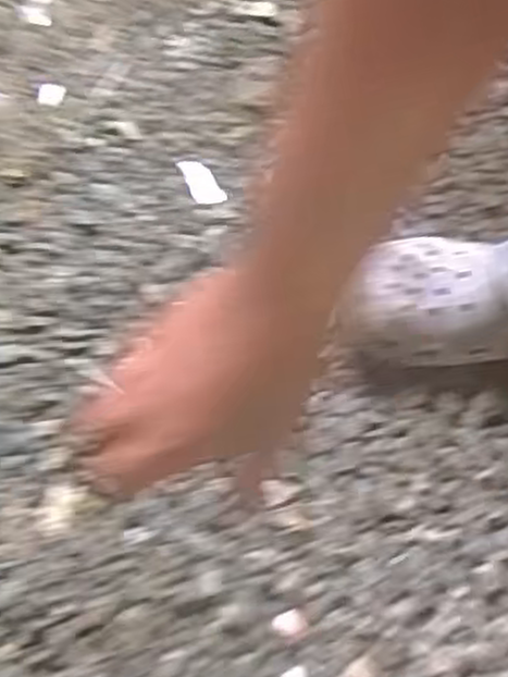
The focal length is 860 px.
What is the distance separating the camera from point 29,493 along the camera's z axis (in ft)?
2.377

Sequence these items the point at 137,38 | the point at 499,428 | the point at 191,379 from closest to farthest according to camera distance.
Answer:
1. the point at 191,379
2. the point at 499,428
3. the point at 137,38

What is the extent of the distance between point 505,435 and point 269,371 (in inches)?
19.69

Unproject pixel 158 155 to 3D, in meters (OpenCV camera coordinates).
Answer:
(-0.096, -0.184, 0.850)

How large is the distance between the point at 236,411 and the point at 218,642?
0.394 m

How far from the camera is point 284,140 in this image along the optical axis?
302 millimetres

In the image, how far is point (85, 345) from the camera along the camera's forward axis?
769 mm

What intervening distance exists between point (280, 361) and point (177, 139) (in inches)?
21.70

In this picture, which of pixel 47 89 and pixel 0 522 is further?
pixel 47 89

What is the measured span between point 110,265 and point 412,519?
35.2cm

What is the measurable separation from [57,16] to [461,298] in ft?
1.662

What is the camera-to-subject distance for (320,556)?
0.738 metres

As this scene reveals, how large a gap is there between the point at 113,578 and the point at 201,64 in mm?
513

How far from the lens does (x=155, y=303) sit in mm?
794

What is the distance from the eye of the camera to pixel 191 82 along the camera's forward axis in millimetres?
873

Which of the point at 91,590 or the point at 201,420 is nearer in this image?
the point at 201,420

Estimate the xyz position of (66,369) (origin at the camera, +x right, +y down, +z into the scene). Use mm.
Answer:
(-167, 28, 759)

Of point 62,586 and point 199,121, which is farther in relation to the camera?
point 199,121

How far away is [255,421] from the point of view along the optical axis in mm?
371

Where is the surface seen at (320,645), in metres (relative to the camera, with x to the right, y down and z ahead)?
(0.051, 0.244, 0.713)

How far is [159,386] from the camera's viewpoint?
0.385 meters

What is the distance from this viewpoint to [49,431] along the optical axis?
2.423 ft

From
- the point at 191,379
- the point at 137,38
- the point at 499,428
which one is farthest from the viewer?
the point at 137,38
